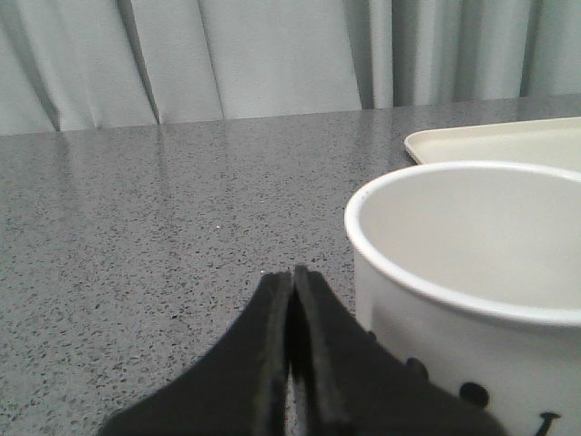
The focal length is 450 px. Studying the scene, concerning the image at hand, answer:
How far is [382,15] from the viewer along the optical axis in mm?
534

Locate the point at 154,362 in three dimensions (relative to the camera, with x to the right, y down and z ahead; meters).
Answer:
(-0.063, 0.066, 0.210)

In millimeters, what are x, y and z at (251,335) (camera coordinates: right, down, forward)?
(-7, 22, 86)

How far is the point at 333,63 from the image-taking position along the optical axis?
56.4 centimetres

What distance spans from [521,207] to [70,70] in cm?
56.0

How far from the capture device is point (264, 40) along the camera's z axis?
1.792 feet

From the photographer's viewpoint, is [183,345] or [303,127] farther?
[303,127]

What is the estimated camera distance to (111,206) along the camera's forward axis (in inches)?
14.64

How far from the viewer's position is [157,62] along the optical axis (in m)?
0.55

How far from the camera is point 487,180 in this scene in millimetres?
170

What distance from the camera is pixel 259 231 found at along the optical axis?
0.31m

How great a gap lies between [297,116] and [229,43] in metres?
0.12

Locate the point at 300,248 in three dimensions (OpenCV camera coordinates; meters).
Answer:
(0.007, 0.020, 0.288)

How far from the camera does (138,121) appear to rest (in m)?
0.59

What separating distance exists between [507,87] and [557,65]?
76mm

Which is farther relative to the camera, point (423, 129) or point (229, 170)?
point (423, 129)

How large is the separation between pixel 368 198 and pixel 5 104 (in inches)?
23.31

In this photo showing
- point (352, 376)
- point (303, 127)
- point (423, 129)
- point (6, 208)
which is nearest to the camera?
point (352, 376)

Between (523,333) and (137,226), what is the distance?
290 millimetres

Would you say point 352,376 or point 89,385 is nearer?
point 352,376

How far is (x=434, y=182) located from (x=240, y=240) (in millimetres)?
162

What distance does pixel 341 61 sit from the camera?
564 mm

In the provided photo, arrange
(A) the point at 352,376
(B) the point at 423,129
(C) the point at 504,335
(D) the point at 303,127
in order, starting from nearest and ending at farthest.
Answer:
(A) the point at 352,376
(C) the point at 504,335
(B) the point at 423,129
(D) the point at 303,127
